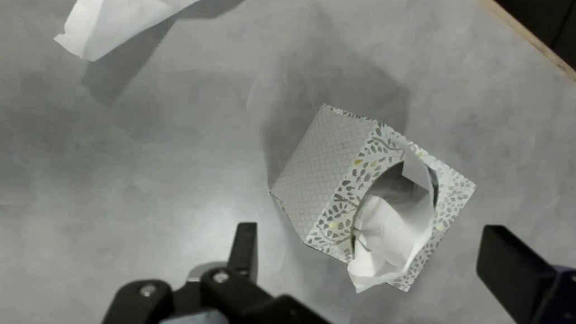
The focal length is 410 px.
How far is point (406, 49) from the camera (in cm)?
43.0
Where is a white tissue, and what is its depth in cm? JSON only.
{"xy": [393, 222], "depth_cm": 29.4}
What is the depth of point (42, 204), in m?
0.381
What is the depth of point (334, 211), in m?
0.313
